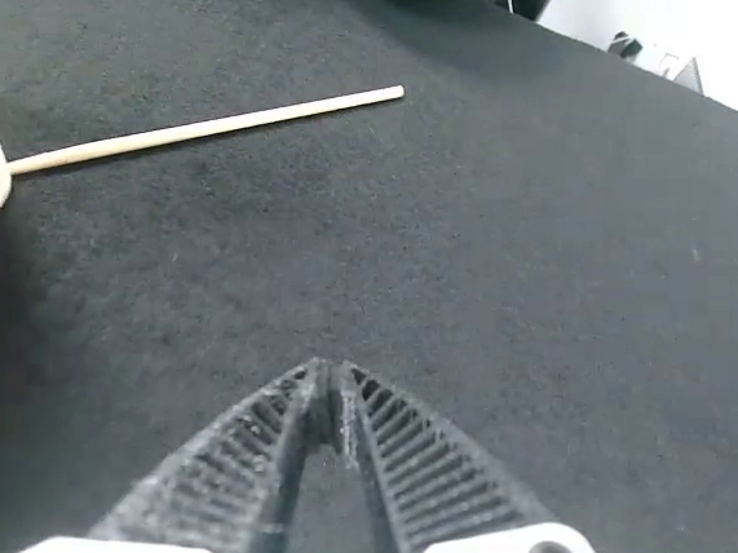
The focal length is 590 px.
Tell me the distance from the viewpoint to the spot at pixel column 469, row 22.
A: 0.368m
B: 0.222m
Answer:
A
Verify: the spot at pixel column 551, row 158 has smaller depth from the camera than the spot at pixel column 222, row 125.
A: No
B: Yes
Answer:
A
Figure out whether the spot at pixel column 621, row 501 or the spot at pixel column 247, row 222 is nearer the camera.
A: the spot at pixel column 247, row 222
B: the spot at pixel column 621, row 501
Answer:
B
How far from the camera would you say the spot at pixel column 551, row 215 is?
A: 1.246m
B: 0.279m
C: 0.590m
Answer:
B
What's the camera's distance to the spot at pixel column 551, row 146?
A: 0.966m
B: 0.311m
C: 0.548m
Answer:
B
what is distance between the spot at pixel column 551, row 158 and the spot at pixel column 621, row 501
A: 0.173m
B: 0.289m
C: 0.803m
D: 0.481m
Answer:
A
